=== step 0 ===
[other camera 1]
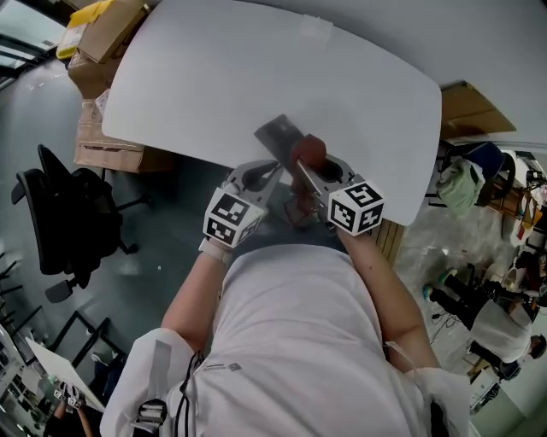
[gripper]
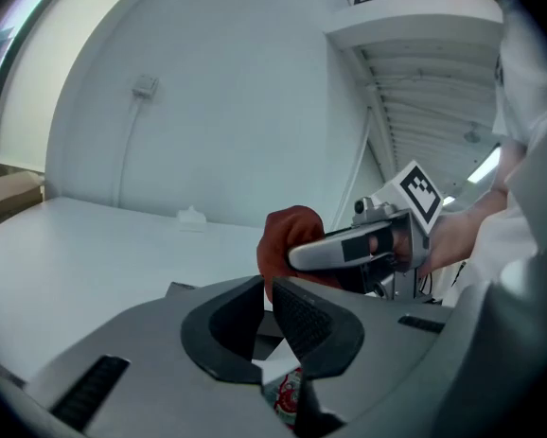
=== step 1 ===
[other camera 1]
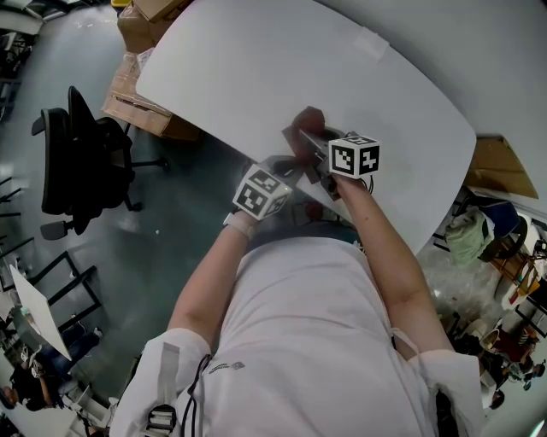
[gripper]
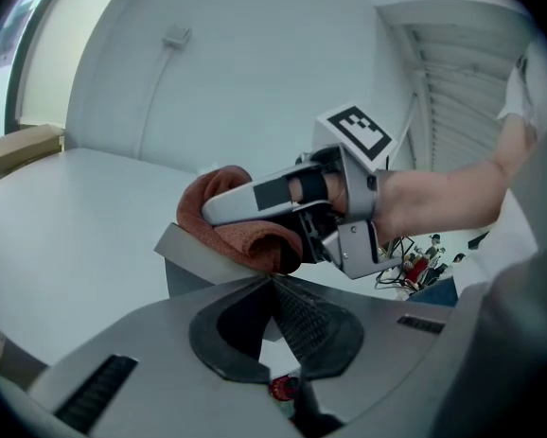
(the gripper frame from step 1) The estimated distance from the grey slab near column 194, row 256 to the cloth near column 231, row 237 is 3.4 cm.
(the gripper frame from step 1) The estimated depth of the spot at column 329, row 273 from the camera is 35.1 cm.
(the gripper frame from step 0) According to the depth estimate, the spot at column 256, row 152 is 70.5 cm from the camera.
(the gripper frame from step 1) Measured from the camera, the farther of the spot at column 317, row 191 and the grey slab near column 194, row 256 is the spot at column 317, row 191.
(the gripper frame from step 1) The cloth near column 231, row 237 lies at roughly 11.8 cm from the camera.
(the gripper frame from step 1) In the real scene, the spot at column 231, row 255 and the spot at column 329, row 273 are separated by 32.4 cm, point to point.
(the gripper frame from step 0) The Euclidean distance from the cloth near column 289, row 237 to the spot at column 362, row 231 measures 7.2 cm.
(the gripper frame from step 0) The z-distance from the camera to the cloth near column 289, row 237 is 14.8 cm.
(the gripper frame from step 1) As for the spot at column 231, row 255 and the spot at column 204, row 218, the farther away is the spot at column 204, row 218.
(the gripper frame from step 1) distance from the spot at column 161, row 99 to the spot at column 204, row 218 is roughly 58.3 cm
